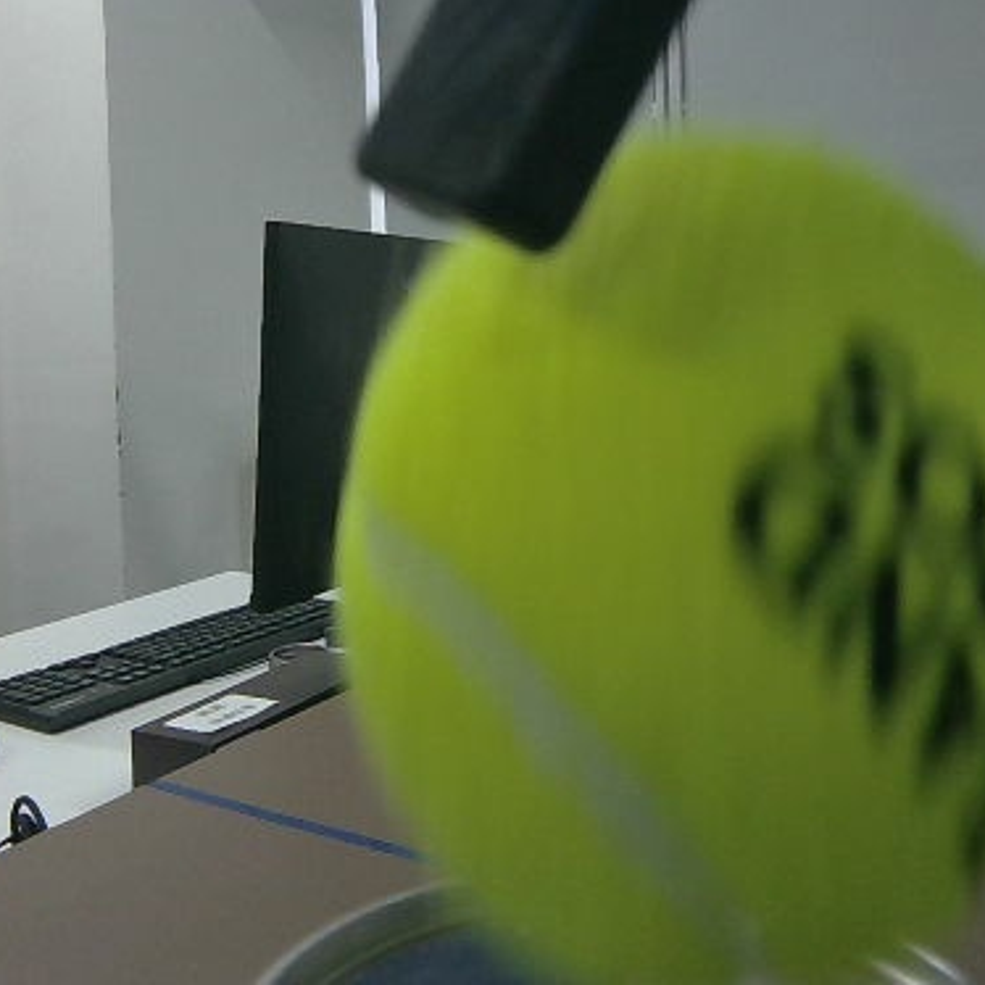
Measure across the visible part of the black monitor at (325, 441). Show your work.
True span ≈ 32.0 cm
Endpoints: (308, 596), (350, 230)
Span in pixels = √((350 - 308)² + (596 - 230)²) = 368 px
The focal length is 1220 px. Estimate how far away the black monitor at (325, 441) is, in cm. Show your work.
Depth = focal length · true span / span in pixels = 1220 · 32.0 / 368 = 106.1 cm
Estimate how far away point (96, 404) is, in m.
2.289
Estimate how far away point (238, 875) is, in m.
0.602
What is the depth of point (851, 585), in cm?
9.5
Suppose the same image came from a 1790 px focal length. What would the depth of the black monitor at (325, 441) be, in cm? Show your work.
Depth = focal length · true span / span in pixels = 1790 · 32.0 / 368 = 155.7 cm
